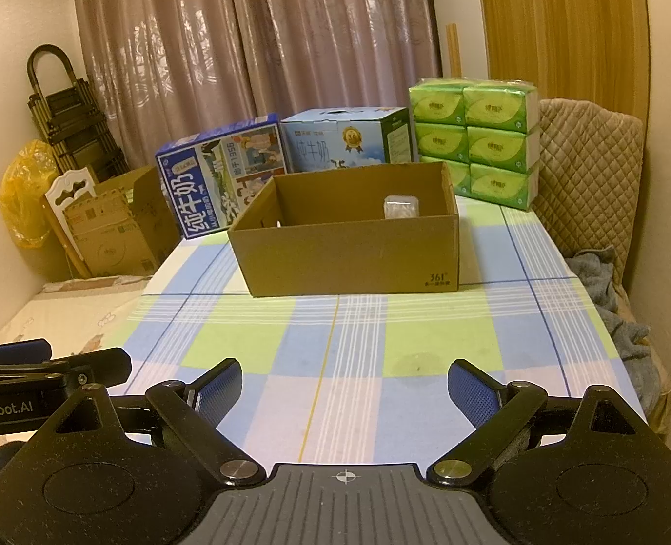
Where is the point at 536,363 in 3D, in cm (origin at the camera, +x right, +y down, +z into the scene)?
(24.0, 10.9, 38.1)

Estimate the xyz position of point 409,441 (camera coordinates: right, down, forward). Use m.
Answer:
(0.075, 0.173, 0.340)

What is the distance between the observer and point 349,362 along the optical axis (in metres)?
0.447

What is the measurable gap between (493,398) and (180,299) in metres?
0.634

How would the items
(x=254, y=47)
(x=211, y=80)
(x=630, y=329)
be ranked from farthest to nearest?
(x=211, y=80)
(x=254, y=47)
(x=630, y=329)

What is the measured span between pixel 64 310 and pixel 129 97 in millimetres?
1202

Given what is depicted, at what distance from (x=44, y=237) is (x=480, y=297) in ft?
5.675

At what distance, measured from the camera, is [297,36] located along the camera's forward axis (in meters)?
1.411

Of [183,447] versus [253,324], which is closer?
[183,447]

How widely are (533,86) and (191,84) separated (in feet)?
5.289

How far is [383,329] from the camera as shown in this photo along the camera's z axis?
1.602 ft

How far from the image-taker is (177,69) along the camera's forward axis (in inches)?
59.68

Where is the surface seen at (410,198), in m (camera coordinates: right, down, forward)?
(0.126, -0.126, 0.602)

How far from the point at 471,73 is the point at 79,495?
3.653 feet

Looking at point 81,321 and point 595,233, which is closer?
point 595,233

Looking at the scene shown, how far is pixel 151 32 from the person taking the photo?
54.45 inches

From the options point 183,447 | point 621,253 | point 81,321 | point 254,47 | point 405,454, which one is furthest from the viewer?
point 254,47

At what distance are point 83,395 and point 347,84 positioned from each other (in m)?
1.677

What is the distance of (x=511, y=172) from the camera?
2.097ft

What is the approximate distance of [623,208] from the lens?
0.748 m

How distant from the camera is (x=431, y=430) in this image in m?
0.345

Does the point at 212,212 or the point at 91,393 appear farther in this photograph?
the point at 212,212

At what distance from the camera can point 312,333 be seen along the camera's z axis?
0.505 metres
